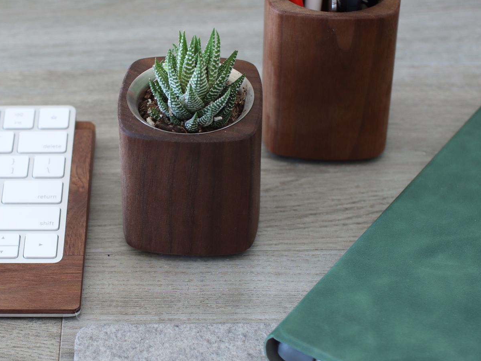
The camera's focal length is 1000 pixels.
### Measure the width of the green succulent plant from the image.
5.2 centimetres

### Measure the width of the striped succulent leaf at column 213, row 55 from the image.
0.8 centimetres

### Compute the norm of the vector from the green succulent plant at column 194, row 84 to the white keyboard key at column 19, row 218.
12.6 centimetres

